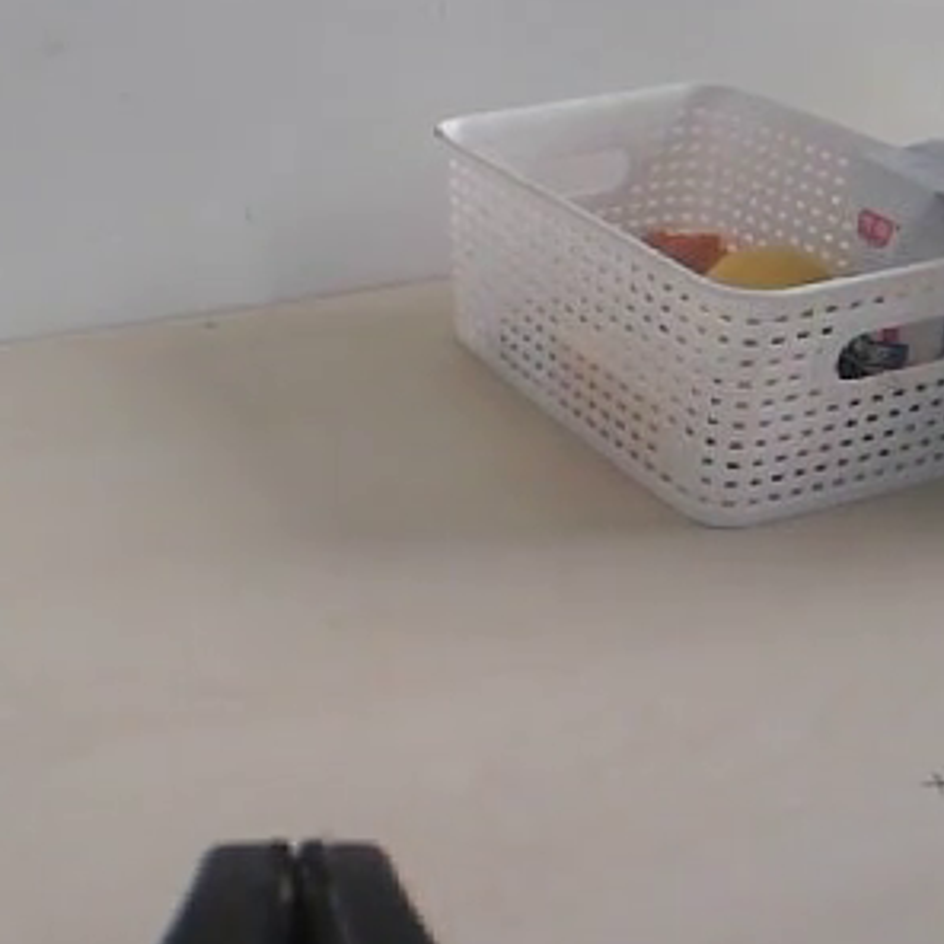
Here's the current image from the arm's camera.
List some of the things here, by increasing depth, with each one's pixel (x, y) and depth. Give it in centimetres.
yellow object: [770, 266], 60.0 cm
red object: [700, 253], 68.1 cm

